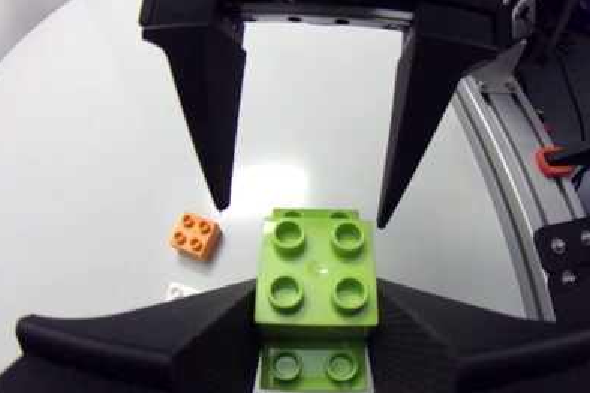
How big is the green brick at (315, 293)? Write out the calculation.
Actual size: about 3.4 cm
Opposite edges: (315, 216), (315, 338)
Size in pixels = 338 - 216 = 122 px
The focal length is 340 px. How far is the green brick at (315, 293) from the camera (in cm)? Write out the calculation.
Distance from the camera = focal length * actual size / size in pixels = 340 * 3.4 / 122 = 9.5 cm
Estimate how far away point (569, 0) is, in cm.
112.1
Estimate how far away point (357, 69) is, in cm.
38.3
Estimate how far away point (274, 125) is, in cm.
34.1
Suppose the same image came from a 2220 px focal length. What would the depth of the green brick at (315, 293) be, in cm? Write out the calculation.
Distance from the camera = focal length * actual size / size in pixels = 2220 * 3.4 / 122 = 61.9 cm
